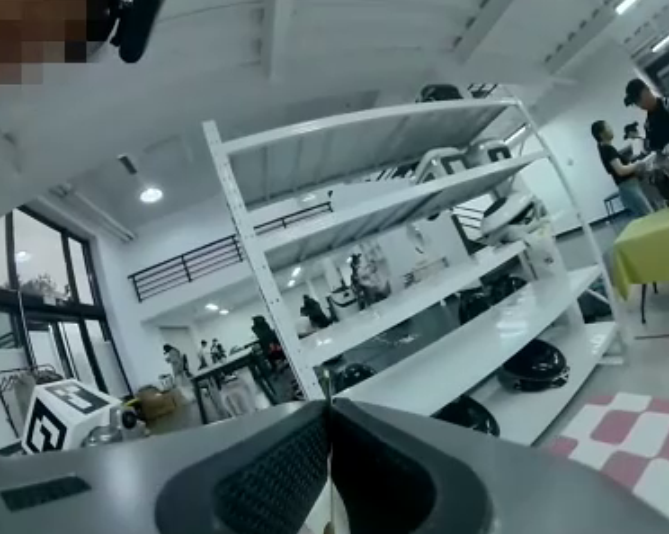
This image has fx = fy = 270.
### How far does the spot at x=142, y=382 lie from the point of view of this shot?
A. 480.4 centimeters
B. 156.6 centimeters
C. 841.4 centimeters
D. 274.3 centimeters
A.

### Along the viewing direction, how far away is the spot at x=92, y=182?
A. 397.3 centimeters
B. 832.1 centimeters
A.

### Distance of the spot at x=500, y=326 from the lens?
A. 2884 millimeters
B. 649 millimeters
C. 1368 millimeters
C.

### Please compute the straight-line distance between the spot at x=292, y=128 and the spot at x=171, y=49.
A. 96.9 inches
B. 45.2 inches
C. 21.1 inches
B.

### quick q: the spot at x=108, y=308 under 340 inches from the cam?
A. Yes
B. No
A.

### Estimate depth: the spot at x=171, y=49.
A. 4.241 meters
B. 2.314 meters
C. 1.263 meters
C.

